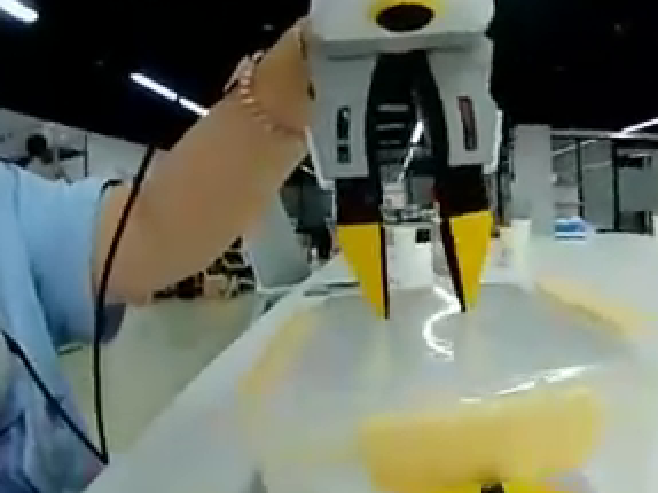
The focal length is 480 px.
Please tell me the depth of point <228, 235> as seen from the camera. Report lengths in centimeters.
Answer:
38.1
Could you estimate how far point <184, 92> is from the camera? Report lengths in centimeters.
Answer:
555.4
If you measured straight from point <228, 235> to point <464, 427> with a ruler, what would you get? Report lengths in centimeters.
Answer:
29.7
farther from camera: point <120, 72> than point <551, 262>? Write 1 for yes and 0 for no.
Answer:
1
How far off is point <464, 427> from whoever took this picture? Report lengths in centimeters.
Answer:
11.2
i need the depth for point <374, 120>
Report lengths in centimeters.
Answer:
22.6
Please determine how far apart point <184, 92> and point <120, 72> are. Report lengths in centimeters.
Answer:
94.1
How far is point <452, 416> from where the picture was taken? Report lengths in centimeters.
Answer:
11.3
